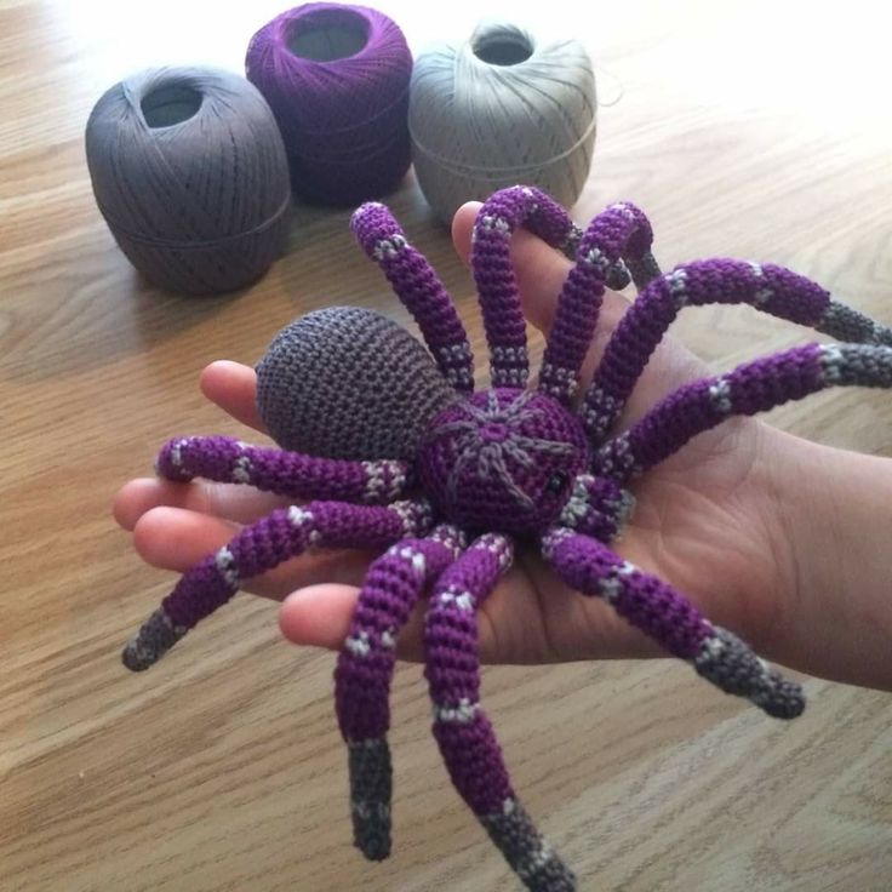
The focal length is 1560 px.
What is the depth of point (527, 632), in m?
0.377
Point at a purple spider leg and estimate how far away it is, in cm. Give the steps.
Position in the image: (378, 670)
Edge pixels: (354, 842), (405, 539)
Size in the image = √((405 - 354)² + (842 - 539)²) = 307 px
True size ≈ 6.7 cm
Distance from the camera = focal length × true size / size in the image = 1560 × 6.7 / 307 = 34.0 cm
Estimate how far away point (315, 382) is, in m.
0.372
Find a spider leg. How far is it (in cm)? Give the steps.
Position in the image: (470, 718)
Edge pixels: (449, 567), (529, 887)
Size in the image = √((529 - 449)² + (887 - 567)²) = 330 px
True size ≈ 7.1 cm
Distance from the camera = focal length × true size / size in the image = 1560 × 7.1 / 330 = 33.6 cm
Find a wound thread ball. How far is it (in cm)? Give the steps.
Position in the image: (190, 177)
Edge pixels: (144, 73), (239, 286)
Size in the image = √((239 - 144)² + (286 - 73)²) = 233 px
True size ≈ 7.5 cm
Distance from the camera = focal length × true size / size in the image = 1560 × 7.5 / 233 = 50.2 cm
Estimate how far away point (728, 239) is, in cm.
53.4
